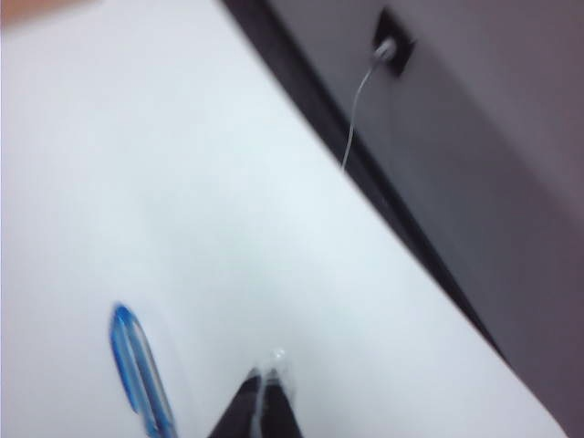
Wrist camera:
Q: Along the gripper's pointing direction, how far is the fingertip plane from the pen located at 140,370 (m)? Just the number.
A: 0.078
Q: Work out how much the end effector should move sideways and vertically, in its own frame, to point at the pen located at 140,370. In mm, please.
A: left 73; down 97
